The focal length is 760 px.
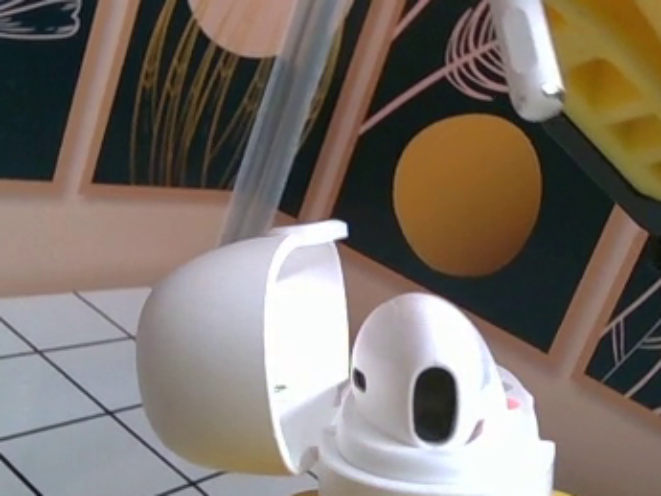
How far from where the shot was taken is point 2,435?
0.546 meters

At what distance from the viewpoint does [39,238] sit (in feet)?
2.497

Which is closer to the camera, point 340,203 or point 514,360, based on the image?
point 514,360

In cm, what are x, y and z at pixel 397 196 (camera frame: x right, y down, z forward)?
(7.8, -5.9, 86.7)

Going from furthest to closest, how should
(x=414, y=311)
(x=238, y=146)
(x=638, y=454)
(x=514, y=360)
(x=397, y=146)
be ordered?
(x=238, y=146) → (x=397, y=146) → (x=514, y=360) → (x=638, y=454) → (x=414, y=311)

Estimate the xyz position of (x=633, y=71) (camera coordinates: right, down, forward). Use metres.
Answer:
(0.044, -0.026, 0.107)

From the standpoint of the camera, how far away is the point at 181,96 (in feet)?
2.702

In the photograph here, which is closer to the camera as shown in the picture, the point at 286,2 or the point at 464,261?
the point at 464,261

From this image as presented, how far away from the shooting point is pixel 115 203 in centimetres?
81.7

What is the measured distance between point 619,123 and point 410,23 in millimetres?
766

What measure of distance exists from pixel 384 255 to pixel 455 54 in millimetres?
238

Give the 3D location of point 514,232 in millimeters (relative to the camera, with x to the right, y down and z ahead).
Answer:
(195, -16, 787)

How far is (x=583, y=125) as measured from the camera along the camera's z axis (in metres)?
0.123

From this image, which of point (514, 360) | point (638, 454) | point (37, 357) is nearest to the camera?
point (37, 357)

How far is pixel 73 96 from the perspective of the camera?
2.386 ft

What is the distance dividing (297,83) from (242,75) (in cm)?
7.1

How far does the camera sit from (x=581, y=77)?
115 millimetres

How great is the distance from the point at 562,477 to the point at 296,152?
48.7 centimetres

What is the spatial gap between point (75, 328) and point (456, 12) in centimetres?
50.7

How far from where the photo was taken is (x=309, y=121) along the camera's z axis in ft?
3.059

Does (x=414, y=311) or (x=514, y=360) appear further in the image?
(x=514, y=360)

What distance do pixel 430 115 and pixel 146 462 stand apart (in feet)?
1.565

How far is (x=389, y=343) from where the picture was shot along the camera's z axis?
0.206ft
